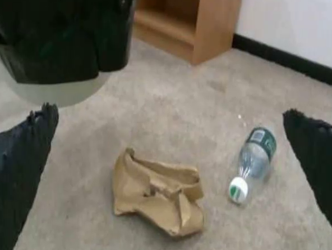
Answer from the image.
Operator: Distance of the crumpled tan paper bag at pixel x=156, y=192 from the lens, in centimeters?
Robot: 44.4 cm.
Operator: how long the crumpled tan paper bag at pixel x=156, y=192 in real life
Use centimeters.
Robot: 15.8 cm.
